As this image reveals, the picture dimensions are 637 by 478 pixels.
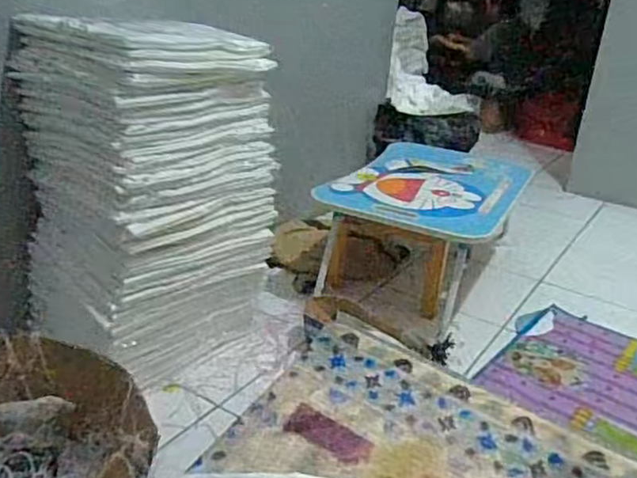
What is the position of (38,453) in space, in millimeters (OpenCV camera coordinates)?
(-292, 223, 658)

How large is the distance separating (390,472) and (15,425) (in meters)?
0.41

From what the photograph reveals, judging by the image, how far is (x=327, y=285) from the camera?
4.707 feet

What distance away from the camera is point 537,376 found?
127.1 centimetres

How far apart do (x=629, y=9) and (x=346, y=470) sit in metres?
2.38

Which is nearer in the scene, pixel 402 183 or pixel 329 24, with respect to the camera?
pixel 402 183

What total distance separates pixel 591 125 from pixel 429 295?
1481 millimetres

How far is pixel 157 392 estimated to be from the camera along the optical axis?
107.8cm

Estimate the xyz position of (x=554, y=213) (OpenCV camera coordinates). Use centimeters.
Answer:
(79.3, -9.0, 215.1)

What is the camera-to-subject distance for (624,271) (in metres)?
1.79

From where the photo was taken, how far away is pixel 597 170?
2601 millimetres

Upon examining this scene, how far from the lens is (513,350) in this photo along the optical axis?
136.2 cm

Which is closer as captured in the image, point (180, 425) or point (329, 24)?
point (180, 425)

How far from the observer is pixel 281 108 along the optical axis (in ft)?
6.20

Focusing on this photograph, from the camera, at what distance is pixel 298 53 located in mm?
1876

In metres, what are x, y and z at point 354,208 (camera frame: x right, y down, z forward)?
(0.075, -0.066, 1.331)

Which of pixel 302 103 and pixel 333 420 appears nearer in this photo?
pixel 333 420

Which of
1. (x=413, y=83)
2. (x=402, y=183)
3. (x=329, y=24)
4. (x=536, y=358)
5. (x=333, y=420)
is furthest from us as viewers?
(x=413, y=83)

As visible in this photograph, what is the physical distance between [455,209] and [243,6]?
83.2 centimetres

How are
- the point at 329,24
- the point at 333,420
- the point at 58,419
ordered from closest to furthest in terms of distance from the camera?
the point at 333,420 < the point at 58,419 < the point at 329,24

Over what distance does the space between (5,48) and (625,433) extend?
1.21 metres

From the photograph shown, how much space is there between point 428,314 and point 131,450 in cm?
96.7

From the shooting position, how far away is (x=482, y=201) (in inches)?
56.78
